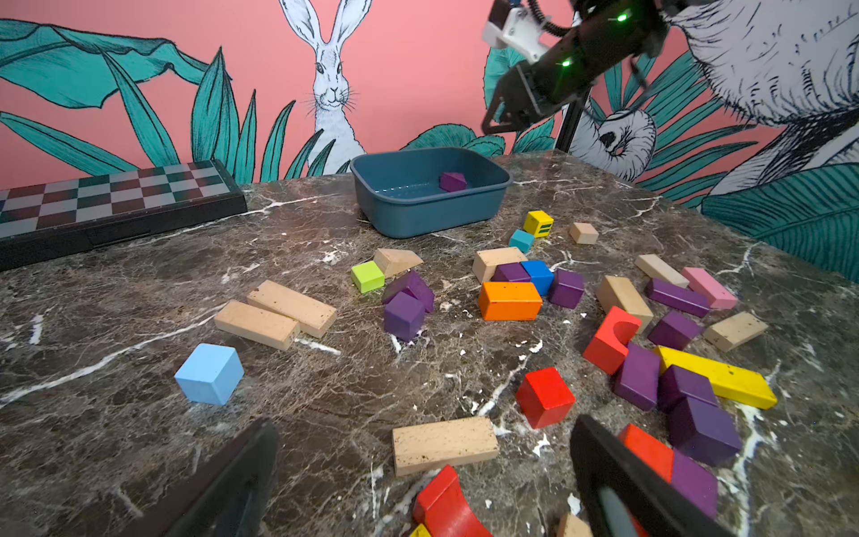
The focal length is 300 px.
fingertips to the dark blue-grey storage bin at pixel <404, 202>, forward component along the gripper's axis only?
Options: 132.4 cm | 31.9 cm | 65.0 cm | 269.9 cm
31.9 cm
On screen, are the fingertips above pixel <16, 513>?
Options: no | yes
yes
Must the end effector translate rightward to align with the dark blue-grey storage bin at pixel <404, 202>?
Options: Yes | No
No
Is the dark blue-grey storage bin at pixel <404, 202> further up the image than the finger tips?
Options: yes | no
yes
